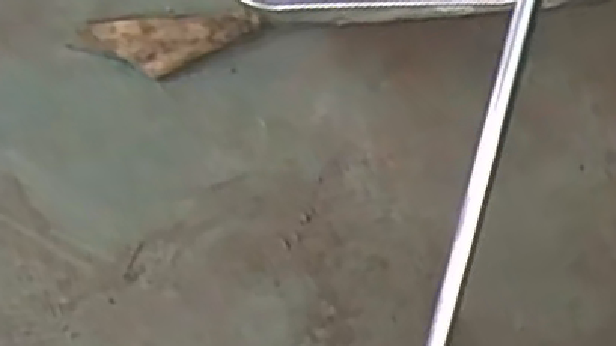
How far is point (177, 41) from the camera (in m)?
0.674
